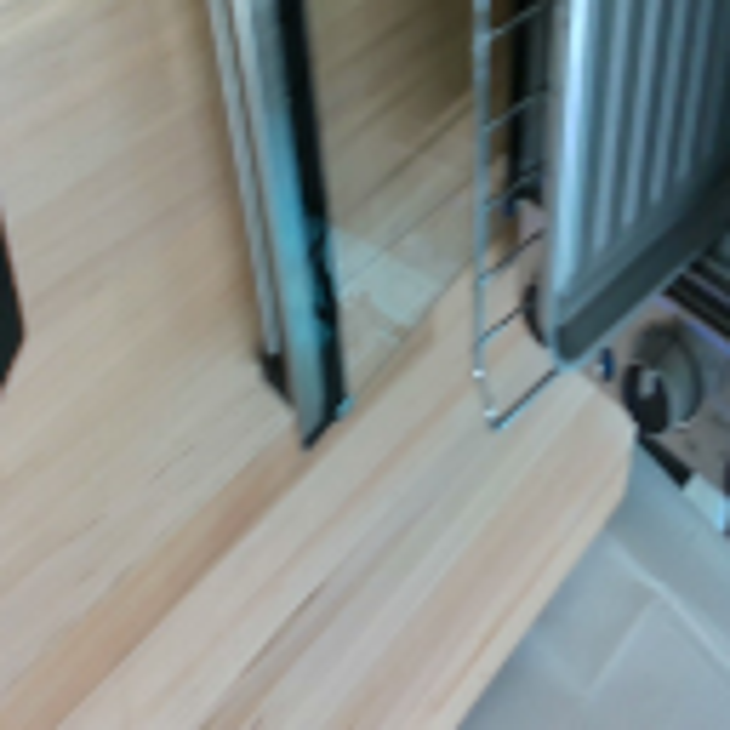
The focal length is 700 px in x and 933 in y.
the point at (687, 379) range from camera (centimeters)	36.7
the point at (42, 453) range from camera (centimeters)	28.0
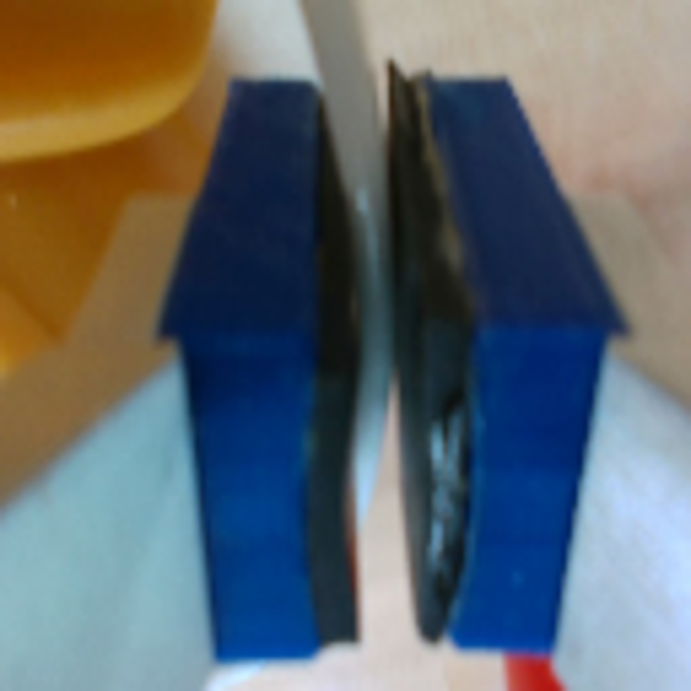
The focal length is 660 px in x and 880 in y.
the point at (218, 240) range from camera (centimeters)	7.1
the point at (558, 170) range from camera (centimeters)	16.6
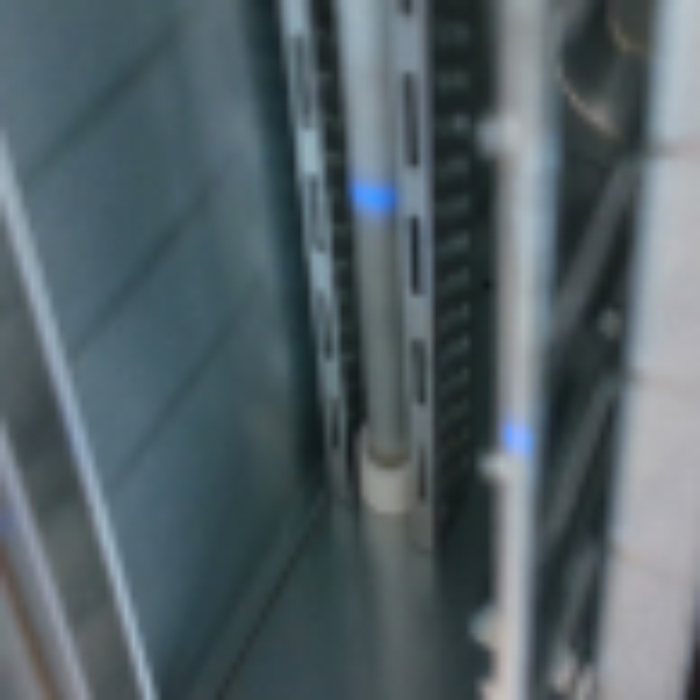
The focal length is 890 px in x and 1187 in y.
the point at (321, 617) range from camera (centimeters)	21.4
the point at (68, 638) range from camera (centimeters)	14.6
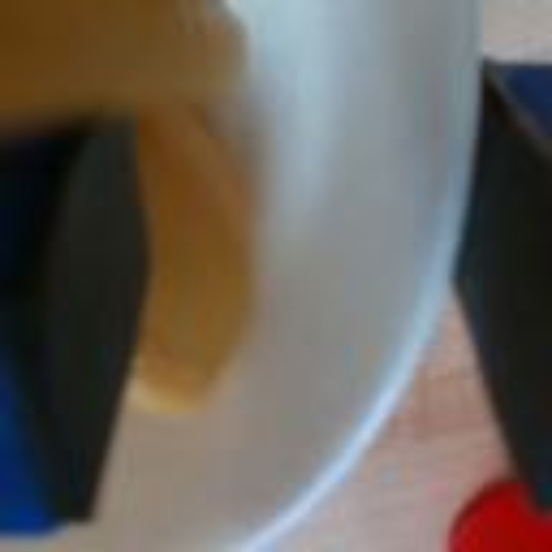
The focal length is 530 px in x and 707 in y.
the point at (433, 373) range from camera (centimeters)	14.9
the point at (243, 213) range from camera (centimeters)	10.6
